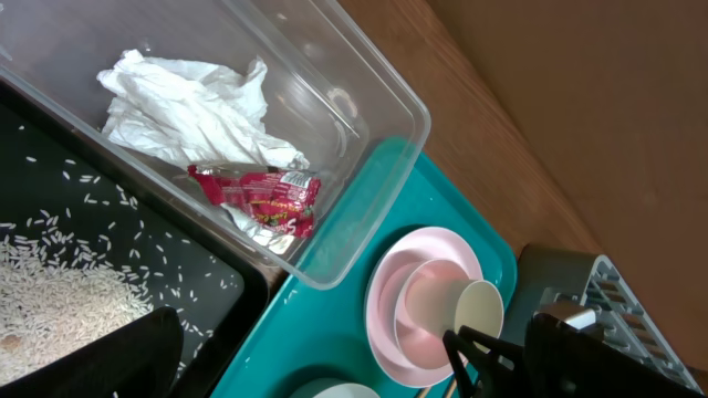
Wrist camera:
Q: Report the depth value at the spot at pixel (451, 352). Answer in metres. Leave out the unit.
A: 0.332
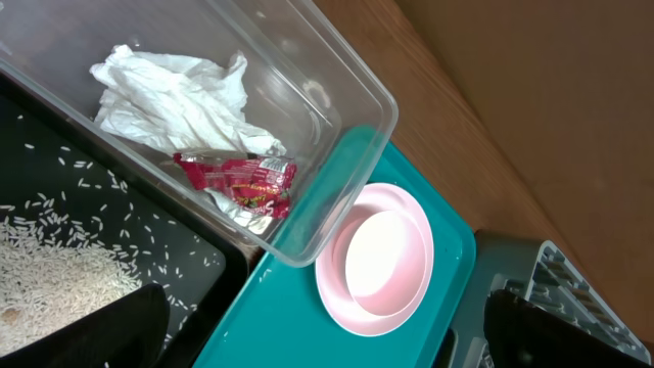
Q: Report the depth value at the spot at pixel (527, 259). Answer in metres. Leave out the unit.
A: 0.464
